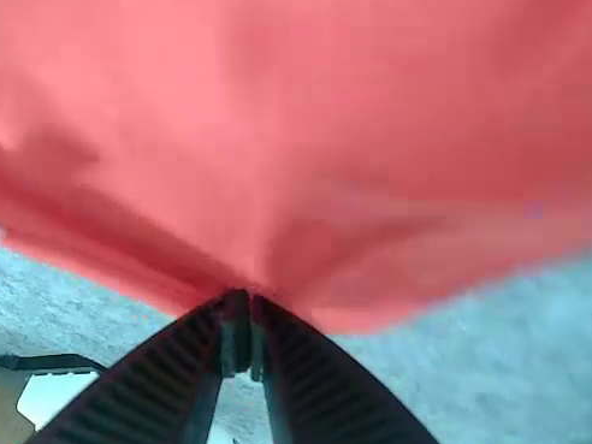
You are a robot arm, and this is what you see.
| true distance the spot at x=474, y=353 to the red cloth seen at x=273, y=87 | 9.4 cm. |
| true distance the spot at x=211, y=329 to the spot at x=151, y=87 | 5.1 cm. |
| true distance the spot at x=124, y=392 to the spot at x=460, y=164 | 7.0 cm. |
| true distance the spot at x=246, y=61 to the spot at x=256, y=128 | 1.3 cm. |
